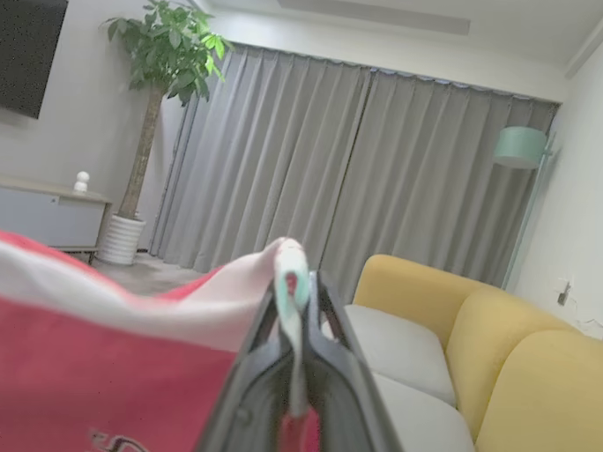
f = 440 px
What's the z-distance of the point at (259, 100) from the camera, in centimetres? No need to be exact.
Approx. 376 cm.
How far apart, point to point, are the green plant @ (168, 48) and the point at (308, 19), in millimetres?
Approx. 1235 mm.
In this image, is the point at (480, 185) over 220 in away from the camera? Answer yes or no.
No.
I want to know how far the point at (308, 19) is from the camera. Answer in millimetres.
Approx. 3659 mm.
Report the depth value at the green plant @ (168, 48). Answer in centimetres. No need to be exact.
Approx. 306 cm.
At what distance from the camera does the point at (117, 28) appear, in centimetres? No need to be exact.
Approx. 294 cm.
